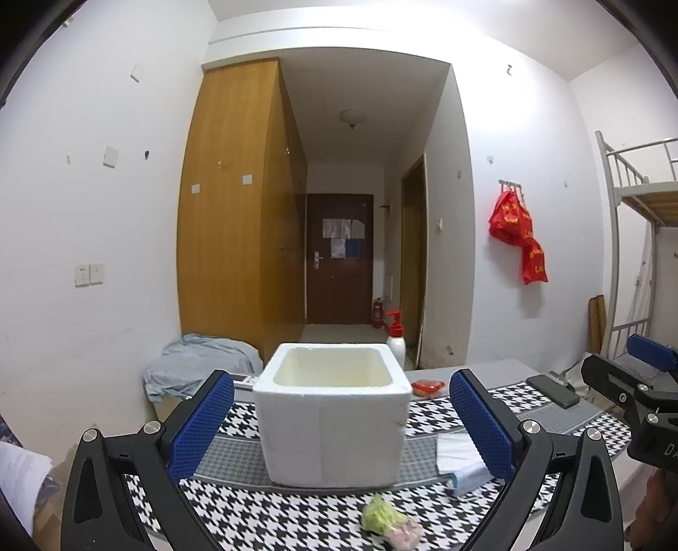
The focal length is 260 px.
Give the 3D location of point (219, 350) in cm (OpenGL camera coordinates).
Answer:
(-69.1, -31.6, -135.1)

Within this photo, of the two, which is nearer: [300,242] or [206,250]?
[206,250]

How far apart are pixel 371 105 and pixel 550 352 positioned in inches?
105.45

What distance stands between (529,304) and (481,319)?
0.417 metres

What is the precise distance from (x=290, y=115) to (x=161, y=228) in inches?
62.86

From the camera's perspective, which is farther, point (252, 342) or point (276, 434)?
point (252, 342)

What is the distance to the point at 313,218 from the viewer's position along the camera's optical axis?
12.696 feet

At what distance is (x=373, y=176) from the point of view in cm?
380.4

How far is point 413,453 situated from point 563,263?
1933 mm

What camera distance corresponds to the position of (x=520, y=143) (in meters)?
1.284

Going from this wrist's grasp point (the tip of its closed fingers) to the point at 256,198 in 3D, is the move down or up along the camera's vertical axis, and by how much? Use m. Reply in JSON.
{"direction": "up", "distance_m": 0.602}

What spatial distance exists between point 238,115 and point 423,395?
1.811 m

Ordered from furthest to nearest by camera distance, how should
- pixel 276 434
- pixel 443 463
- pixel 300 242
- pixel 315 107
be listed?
pixel 300 242
pixel 315 107
pixel 443 463
pixel 276 434

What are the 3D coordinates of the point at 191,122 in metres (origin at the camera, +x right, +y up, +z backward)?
(-1.035, 1.197, -1.290)

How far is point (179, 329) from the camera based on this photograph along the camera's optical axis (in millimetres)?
1466

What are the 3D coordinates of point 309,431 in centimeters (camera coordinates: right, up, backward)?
(-3.5, -15.3, -26.5)

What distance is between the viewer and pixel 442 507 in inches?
9.11

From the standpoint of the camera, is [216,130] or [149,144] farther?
[216,130]

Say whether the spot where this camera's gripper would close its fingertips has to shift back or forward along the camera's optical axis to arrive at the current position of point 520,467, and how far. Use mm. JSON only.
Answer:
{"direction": "back", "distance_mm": 84}

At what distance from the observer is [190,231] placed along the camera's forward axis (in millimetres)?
1405

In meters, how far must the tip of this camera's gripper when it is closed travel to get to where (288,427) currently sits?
0.186

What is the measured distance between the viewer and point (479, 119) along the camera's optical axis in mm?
1259

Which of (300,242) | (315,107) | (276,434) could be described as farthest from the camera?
(300,242)

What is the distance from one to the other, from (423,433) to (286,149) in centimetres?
227.9

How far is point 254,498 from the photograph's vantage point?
0.825ft

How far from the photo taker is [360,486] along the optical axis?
28.2 centimetres

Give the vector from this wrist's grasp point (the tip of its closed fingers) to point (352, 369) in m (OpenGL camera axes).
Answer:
(0.019, -0.088, -0.286)
